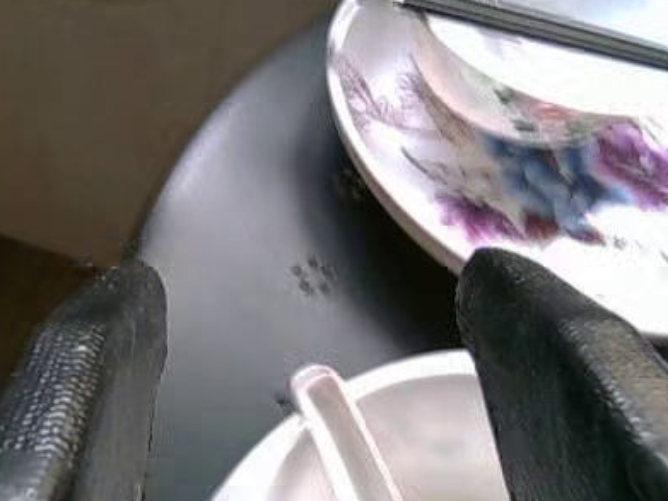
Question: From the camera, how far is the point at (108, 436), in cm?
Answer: 6.6 cm.

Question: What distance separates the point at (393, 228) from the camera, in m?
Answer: 0.280 m.

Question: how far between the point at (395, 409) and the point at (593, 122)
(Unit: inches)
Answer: 5.9 in.

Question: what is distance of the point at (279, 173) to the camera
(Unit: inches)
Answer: 11.1 in.

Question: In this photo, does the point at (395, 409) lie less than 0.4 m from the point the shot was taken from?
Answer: Yep.

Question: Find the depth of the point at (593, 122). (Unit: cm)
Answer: 27.9 cm.

